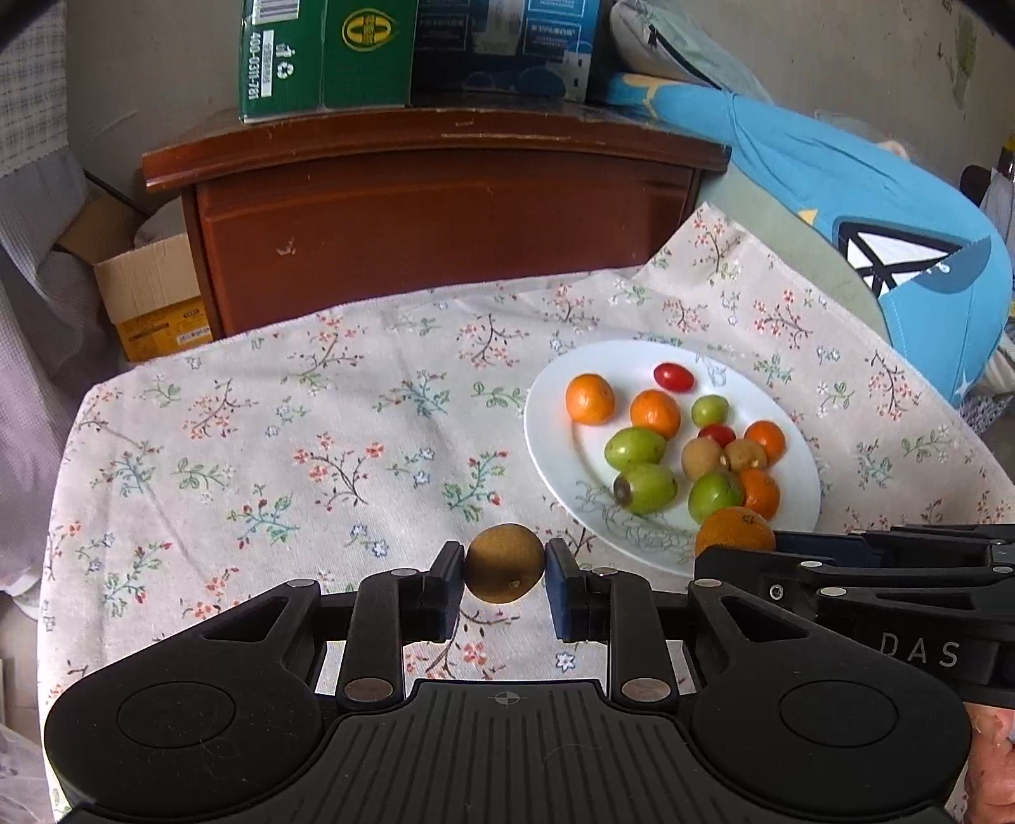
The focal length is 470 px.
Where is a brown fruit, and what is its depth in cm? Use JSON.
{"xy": [745, 453], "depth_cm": 26.2}
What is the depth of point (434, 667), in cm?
18.7
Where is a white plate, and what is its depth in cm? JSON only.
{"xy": [565, 450], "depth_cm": 27.3}
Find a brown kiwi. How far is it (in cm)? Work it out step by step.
Position in the image: (505, 559)
Endpoints: (504, 523), (504, 603)
Apparent size = 603 - 523 = 80 px
True size ≈ 2.6 cm
Depth = focal length · true size / apparent size = 470 · 2.6 / 80 = 15.3 cm
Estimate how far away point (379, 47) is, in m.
0.214
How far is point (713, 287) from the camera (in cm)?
41.9
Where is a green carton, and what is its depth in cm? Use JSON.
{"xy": [308, 56], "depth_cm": 20.2}
